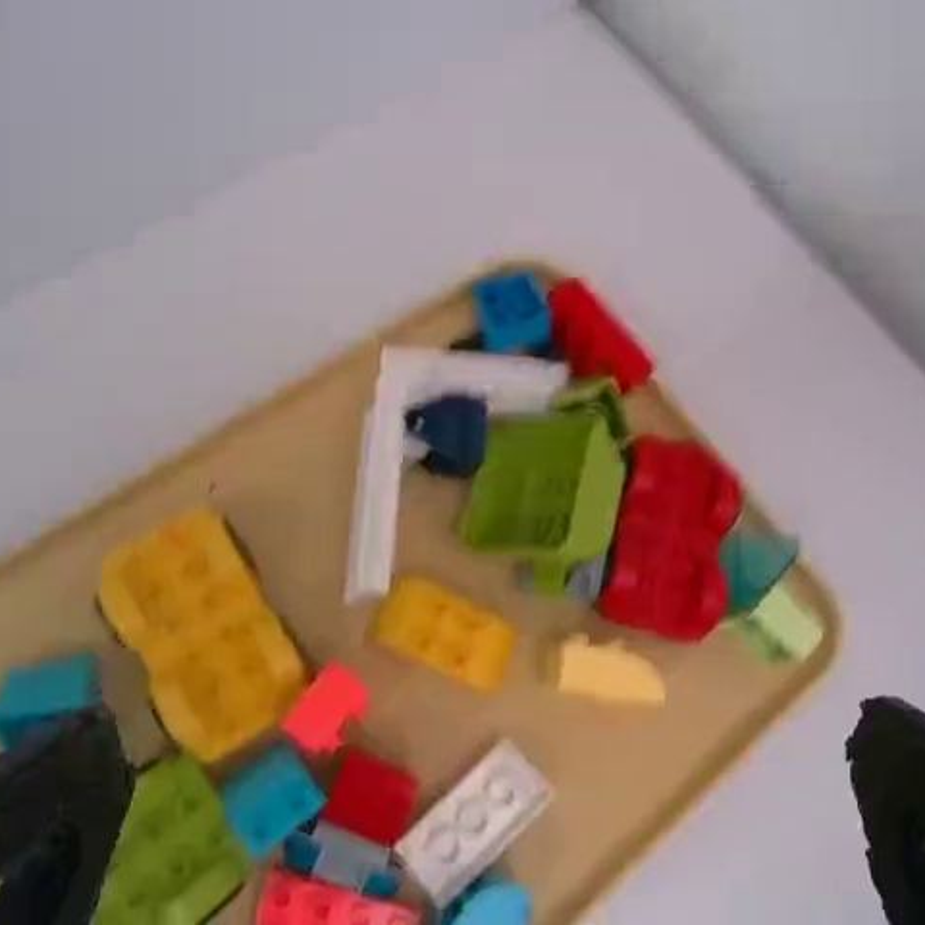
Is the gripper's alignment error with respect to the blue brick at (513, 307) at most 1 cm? No
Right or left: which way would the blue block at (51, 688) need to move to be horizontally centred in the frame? Right
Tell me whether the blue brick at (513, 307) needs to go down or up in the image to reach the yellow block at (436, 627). Down
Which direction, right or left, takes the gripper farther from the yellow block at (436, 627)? Right
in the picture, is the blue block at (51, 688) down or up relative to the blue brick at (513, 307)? Down
